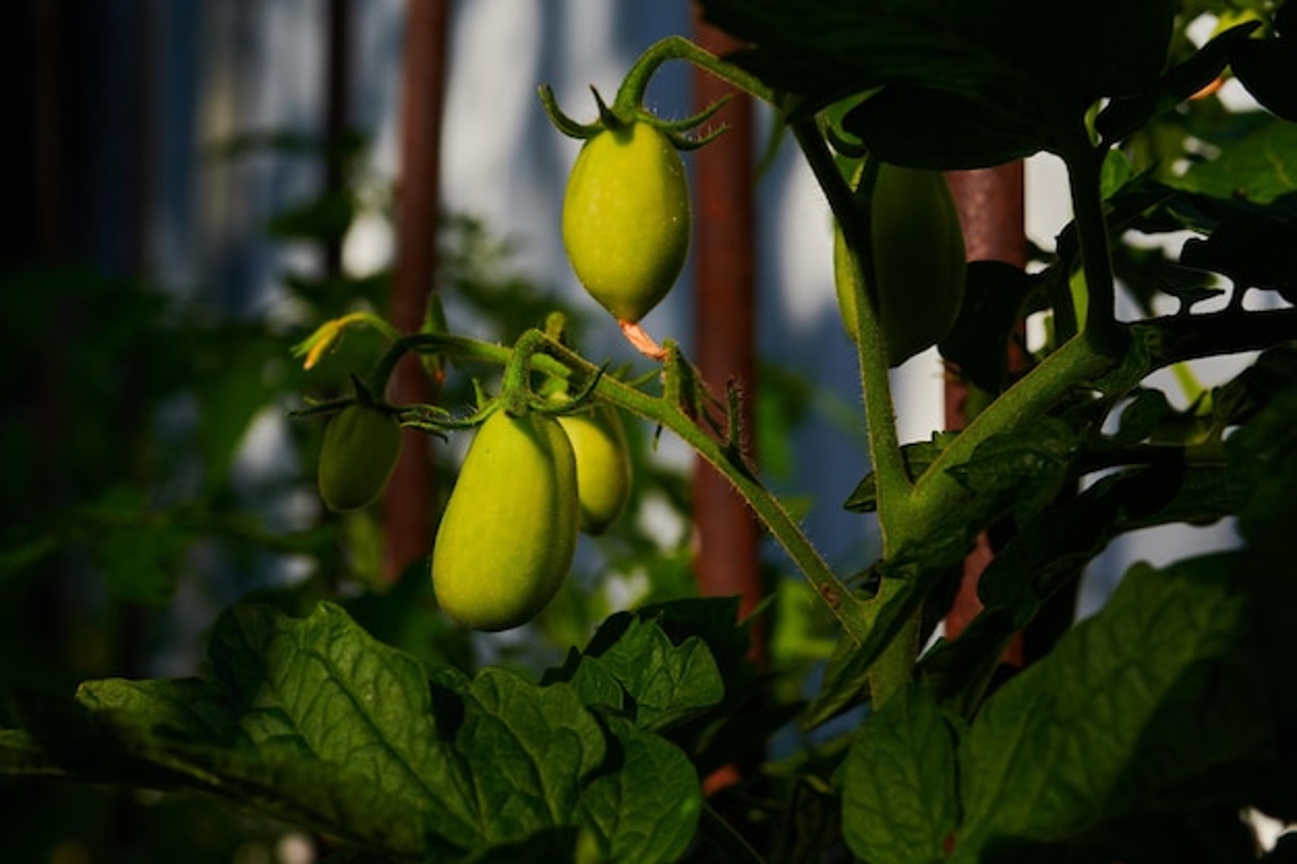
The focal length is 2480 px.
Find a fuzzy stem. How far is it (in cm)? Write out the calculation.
Location: (674, 423)
Endpoints: (405, 336), (869, 618)
Size in pixels = sqrt((869 - 405)**2 + (618 - 336)**2) = 543 px
Real size ~ 14.8 cm
Distance from the camera = focal length * real size / size in pixels = 2480 * 14.8 / 543 = 67.6 cm
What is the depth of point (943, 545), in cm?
57.7
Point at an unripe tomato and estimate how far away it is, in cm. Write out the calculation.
Location: (508, 525)
Endpoints: (479, 628), (535, 413)
Size in pixels = sqrt((535 - 479)**2 + (628 - 413)**2) = 222 px
Real size ~ 6.2 cm
Distance from the camera = focal length * real size / size in pixels = 2480 * 6.2 / 222 = 69.3 cm
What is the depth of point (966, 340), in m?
0.74
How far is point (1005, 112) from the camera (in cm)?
59.0
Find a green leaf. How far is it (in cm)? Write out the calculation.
Location: (1121, 715)
Endpoints: (960, 848), (1246, 612)
Size in pixels = sqrt((1246 - 960)**2 + (848 - 612)**2) = 371 px
Real size ~ 8.1 cm
Distance from the camera = focal length * real size / size in pixels = 2480 * 8.1 / 371 = 54.1 cm
